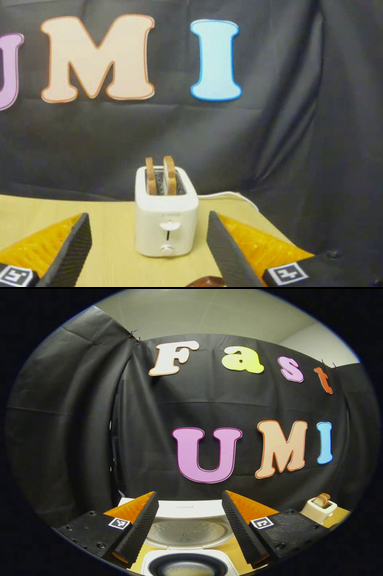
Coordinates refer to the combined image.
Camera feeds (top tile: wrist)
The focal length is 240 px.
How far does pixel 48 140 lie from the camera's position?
64.4 centimetres

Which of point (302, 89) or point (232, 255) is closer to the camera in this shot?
point (232, 255)

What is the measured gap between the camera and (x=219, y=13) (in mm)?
653

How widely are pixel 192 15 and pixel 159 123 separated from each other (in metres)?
0.425

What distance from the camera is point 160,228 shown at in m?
0.417

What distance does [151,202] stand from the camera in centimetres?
41.9

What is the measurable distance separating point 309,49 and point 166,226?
32.41 inches

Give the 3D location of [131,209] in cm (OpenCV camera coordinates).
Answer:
(-16.7, 22.3, 63.1)

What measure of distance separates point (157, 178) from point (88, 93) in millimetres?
364

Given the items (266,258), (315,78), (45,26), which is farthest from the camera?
(315,78)

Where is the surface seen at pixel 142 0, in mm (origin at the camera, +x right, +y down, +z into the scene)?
(-134, -507, 578)

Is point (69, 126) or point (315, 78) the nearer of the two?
point (69, 126)

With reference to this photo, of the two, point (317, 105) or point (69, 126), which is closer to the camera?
point (69, 126)

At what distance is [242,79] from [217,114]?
0.161 metres

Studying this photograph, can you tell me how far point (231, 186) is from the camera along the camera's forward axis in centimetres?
84.7

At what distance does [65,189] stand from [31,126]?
0.933ft

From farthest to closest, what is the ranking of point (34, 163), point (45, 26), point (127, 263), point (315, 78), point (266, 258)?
1. point (315, 78)
2. point (34, 163)
3. point (45, 26)
4. point (127, 263)
5. point (266, 258)

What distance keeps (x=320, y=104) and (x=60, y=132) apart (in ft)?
3.083

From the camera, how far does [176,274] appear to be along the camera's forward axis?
1.320ft

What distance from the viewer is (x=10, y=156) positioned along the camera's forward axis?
2.031 ft

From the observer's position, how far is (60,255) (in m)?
0.083

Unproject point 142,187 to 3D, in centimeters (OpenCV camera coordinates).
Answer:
(-10.3, 10.8, 47.3)

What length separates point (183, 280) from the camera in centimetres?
38.9
